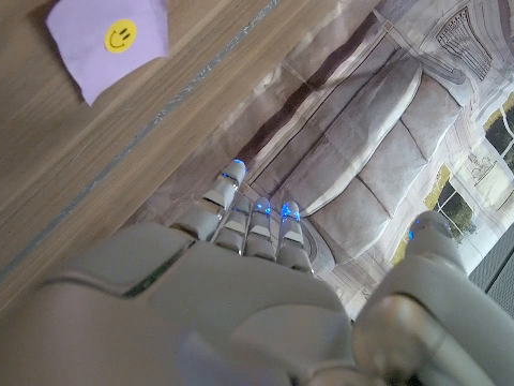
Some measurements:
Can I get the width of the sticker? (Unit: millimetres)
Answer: 19
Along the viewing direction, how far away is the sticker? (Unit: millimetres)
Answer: 161
